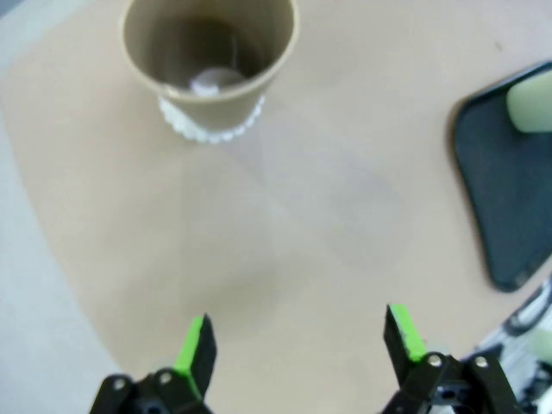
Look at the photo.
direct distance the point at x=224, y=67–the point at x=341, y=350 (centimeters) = 31.2
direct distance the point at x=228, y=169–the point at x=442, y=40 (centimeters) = 29.5
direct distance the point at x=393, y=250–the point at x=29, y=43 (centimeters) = 47.6
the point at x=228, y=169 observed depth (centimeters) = 28.6
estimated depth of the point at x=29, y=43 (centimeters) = 24.4
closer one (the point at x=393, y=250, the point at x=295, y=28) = point at x=295, y=28
